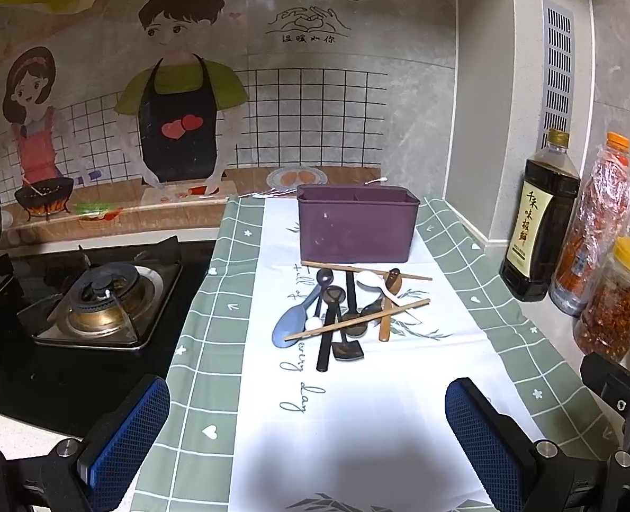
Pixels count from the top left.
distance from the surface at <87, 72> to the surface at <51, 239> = 40.9 centimetres
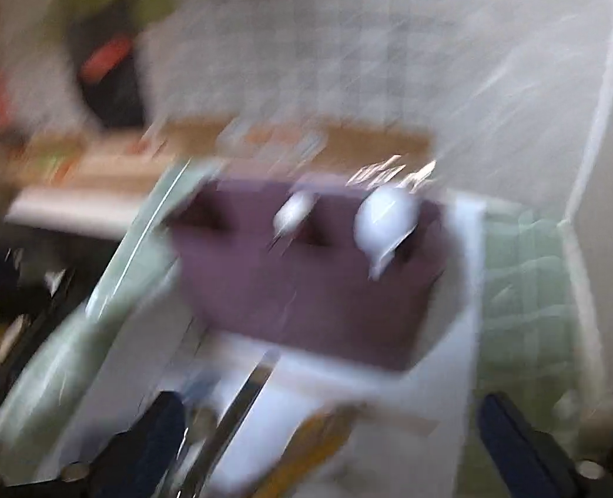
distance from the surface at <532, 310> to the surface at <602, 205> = 11.0 centimetres
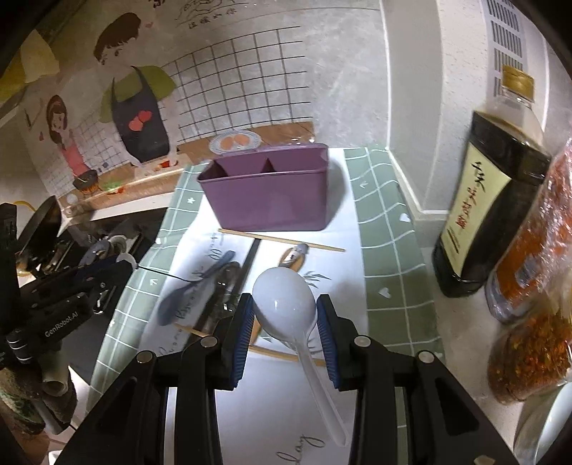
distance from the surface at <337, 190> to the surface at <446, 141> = 22.1 centimetres
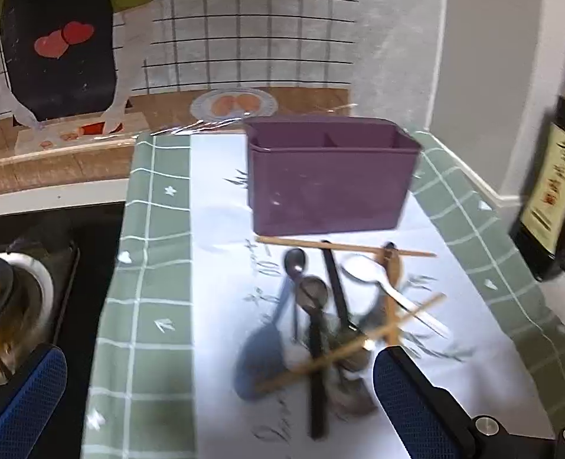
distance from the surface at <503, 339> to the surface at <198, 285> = 30.7 centimetres
